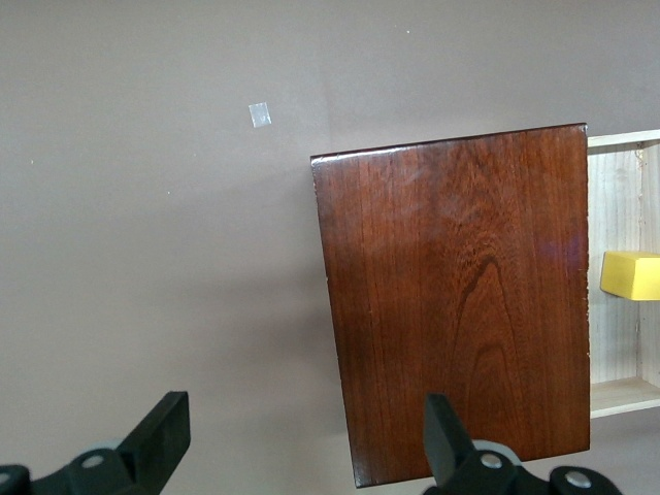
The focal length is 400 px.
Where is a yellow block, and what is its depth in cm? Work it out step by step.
Position in the image: (631, 272)
Edge pixels: (630, 252), (630, 298)
Apparent size = 298 - 252 = 46 px
Real size ≈ 5.4 cm
Distance from the camera = focal length · real size / apparent size = 400 · 5.4 / 46 = 47.0 cm
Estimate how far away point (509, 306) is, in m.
0.391
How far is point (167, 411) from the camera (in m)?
0.133
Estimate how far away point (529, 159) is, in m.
0.366
